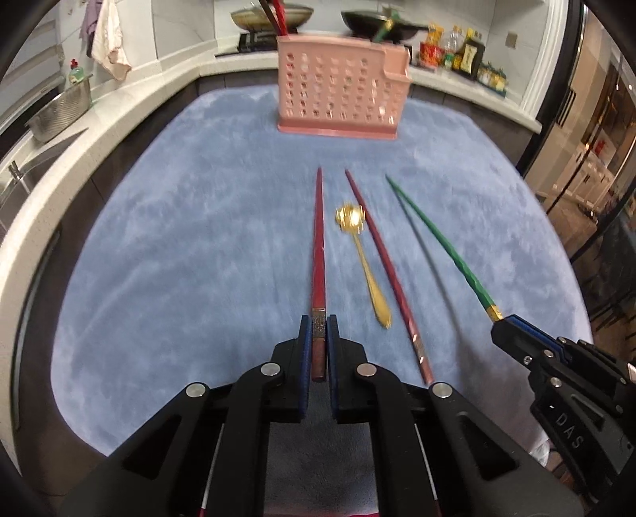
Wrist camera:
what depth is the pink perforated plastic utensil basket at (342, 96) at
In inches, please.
10.8 inches.

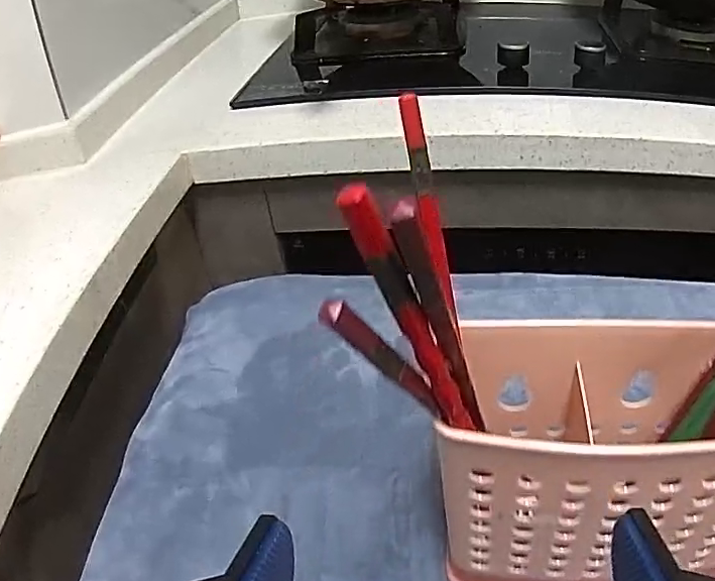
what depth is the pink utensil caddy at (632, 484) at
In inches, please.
8.4 inches.

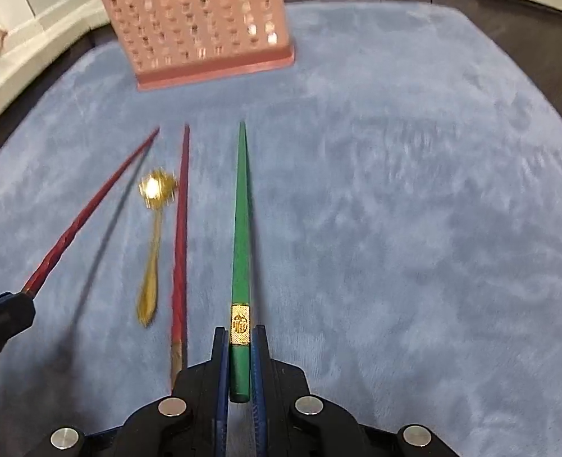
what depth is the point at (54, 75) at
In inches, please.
21.6 inches.

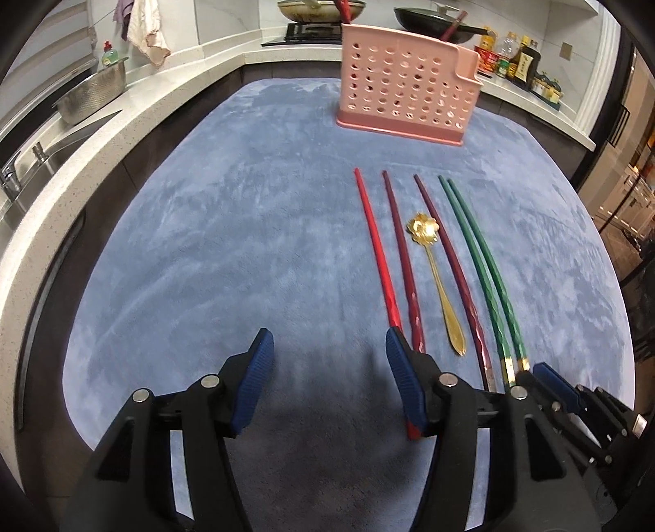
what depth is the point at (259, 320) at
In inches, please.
6.3 inches.

